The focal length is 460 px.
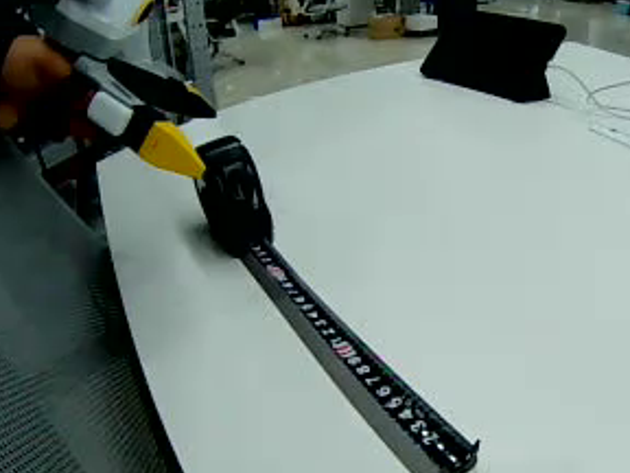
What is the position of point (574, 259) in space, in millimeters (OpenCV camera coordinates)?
(203, 15, 327)

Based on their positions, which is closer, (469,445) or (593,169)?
(469,445)

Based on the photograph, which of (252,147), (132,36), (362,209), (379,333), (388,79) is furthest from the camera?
(388,79)

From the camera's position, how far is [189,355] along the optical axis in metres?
0.309

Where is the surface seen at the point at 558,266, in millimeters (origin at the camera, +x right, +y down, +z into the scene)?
(187, 20, 324)

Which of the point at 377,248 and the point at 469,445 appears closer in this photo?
the point at 469,445

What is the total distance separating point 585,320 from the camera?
0.274 metres

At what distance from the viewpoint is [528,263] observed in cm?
33.2

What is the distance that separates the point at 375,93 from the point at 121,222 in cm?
43.7

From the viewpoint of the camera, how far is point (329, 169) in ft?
1.657

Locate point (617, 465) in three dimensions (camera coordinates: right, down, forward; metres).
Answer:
(0.155, 0.120, 0.184)

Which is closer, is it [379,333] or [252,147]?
[379,333]

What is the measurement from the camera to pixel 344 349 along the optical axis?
0.278 m

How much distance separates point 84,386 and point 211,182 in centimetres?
18.6

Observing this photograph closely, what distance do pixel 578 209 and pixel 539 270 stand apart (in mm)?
111

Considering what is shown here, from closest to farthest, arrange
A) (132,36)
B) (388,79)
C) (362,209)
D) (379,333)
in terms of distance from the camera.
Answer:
1. (379,333)
2. (132,36)
3. (362,209)
4. (388,79)

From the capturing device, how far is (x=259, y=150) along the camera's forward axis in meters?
0.581

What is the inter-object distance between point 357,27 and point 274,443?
534.8 cm

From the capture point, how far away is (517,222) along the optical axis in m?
0.379

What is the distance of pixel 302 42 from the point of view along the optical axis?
15.592ft

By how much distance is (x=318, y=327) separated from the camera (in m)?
0.297

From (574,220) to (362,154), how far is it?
249 millimetres

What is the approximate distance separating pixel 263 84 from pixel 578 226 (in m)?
3.420
